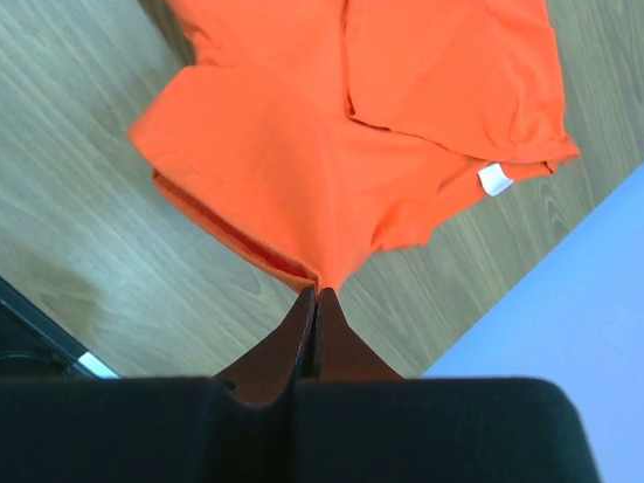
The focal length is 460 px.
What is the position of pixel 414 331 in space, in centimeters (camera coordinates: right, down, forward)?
(9.2, 8.9, 45.7)

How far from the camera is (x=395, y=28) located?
0.343 meters

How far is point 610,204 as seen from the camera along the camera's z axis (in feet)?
1.760

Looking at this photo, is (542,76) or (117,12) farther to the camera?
(542,76)

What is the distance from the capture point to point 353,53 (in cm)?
33.2

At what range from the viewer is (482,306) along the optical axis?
0.490 m

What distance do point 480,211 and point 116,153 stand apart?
1.068 ft

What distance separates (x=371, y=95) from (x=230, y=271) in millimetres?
171

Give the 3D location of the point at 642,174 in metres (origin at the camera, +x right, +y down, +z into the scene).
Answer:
(0.391, -0.081, 0.546)

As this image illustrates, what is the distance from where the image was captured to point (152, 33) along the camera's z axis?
28.7 centimetres

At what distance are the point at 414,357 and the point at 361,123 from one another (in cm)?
24.7

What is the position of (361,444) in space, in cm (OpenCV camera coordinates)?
(0.3, 1.4, 3.1)

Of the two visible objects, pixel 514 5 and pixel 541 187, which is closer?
pixel 514 5

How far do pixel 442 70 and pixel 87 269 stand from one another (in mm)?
306

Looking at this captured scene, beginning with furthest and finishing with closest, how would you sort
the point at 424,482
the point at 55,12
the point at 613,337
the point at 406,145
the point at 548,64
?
the point at 613,337 > the point at 548,64 > the point at 406,145 > the point at 55,12 > the point at 424,482

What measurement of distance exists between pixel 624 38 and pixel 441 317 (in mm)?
348

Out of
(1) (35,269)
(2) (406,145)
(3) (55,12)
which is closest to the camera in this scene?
(3) (55,12)

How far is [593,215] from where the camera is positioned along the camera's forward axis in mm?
531

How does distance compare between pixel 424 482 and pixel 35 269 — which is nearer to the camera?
pixel 424 482

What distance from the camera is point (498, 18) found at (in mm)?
382

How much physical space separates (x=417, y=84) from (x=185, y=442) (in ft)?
1.202

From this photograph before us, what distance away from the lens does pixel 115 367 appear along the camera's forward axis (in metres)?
0.340

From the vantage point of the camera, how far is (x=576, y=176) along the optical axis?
1.617 feet
